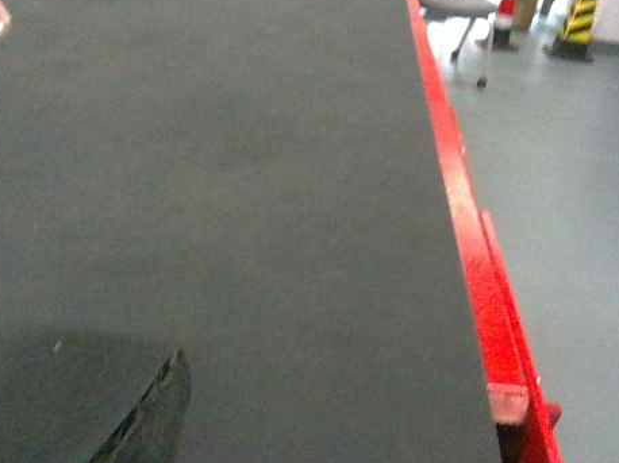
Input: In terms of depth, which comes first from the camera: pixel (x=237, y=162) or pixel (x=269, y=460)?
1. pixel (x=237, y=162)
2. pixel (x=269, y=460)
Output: 2
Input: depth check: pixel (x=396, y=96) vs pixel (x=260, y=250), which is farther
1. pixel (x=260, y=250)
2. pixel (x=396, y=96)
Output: 2
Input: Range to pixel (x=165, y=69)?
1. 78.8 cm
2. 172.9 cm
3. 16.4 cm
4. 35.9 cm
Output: 1
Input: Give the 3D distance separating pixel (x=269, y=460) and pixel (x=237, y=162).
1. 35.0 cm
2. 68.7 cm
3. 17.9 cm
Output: 1
